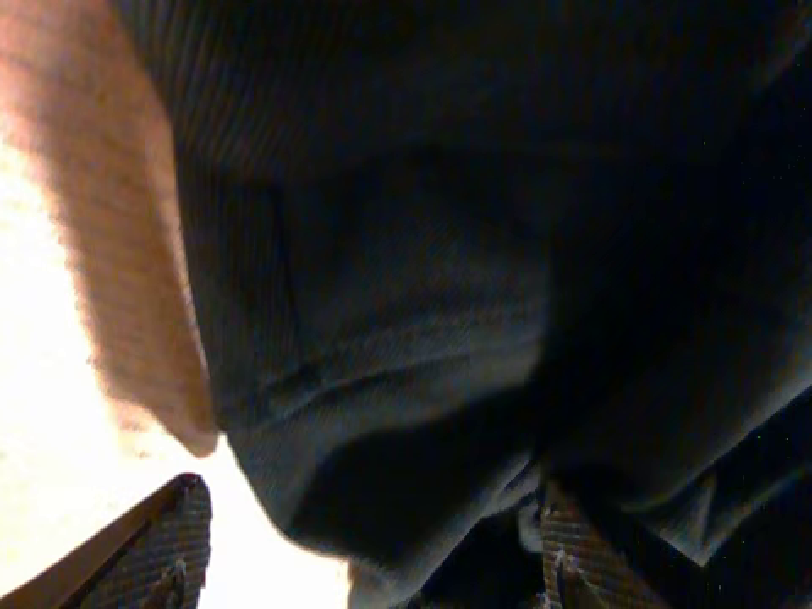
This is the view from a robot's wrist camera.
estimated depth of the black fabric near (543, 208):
8.8cm.
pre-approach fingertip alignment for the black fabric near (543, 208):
Right 2.9cm, up 4.8cm.
